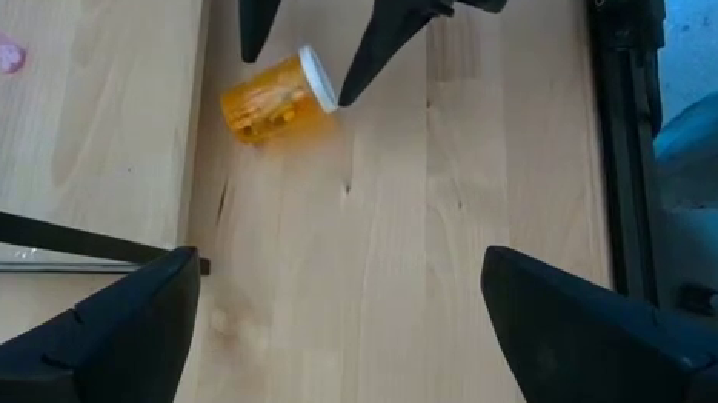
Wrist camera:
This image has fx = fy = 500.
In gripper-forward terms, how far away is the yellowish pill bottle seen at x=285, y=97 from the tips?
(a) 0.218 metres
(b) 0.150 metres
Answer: (a)
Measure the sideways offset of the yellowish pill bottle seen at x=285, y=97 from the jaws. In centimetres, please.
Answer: 1.5 centimetres left
